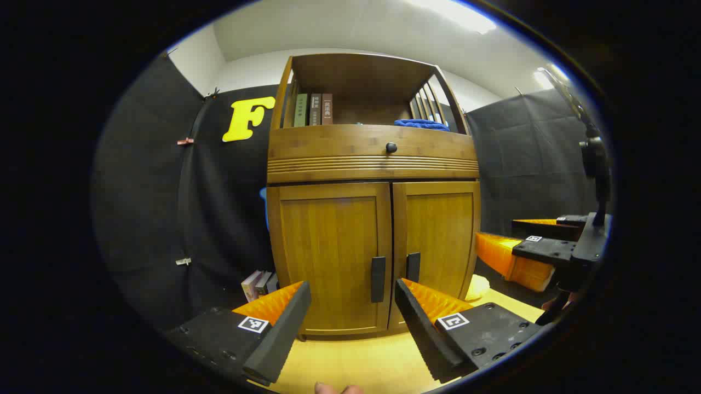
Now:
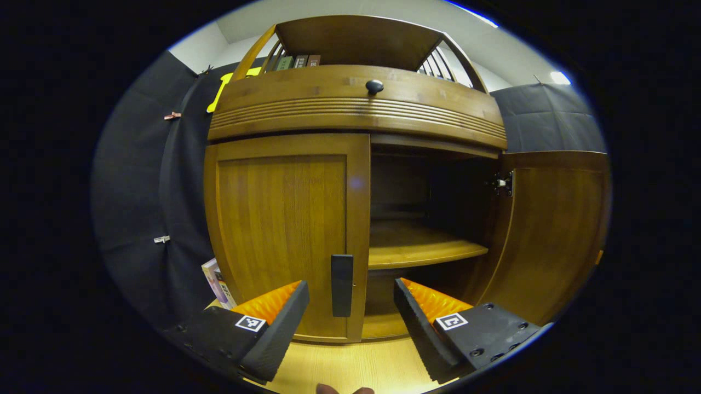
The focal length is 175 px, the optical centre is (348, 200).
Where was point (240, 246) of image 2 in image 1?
[301, 261]
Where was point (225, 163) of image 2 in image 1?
[288, 202]
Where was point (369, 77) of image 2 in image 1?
[385, 137]
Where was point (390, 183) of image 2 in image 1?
hidden
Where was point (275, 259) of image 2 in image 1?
[329, 267]
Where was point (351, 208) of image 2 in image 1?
[380, 229]
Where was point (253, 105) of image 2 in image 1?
[305, 158]
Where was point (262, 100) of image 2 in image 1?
[311, 154]
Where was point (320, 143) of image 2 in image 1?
[359, 189]
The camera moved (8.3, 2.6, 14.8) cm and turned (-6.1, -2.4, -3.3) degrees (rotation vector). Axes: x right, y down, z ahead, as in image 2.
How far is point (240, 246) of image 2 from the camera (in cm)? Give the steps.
Same point in image 1: (301, 261)
Lens distortion: too large to triangulate
Depth by eye: about 25.2 cm
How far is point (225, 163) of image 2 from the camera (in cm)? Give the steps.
Same point in image 1: (288, 202)
Lens distortion: too large to triangulate
Depth by eye: about 23.2 cm
